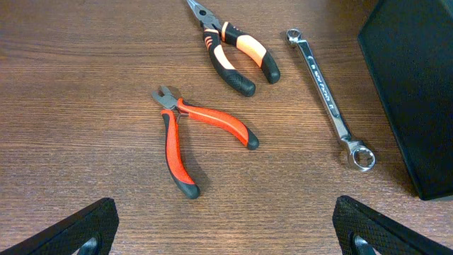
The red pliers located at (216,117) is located 113 millimetres from the end effector's fingertips.
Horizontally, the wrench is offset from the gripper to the right.
